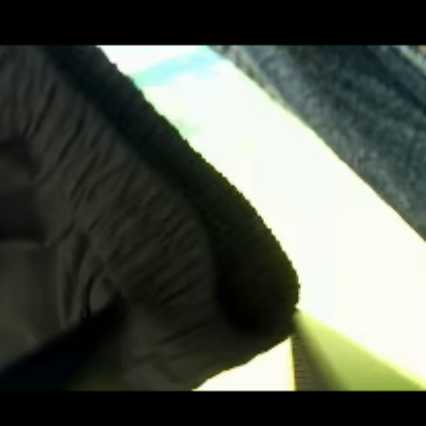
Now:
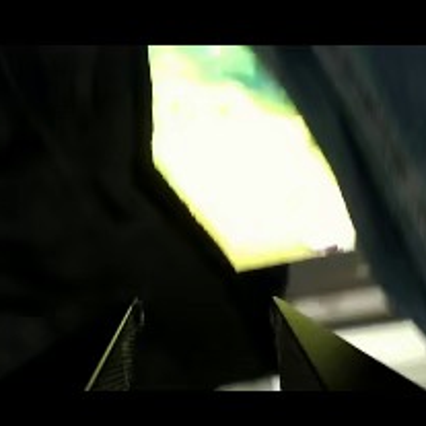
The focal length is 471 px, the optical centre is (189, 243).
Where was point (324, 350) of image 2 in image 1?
on the gripper
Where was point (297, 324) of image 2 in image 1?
on the gripper
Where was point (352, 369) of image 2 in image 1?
on the gripper
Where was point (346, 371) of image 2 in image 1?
on the gripper
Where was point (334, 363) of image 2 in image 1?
on the gripper
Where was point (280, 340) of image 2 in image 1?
on the gripper
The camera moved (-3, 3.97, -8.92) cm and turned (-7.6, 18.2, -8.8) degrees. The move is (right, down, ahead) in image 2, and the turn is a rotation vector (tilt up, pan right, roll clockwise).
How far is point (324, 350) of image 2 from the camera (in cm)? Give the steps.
Same point in image 1: it moves with the camera, so can't triangulate
Estimated depth: about 12.2 cm
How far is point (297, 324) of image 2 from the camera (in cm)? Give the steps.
Same point in image 1: it moves with the camera, so can't triangulate
Estimated depth: about 14.0 cm
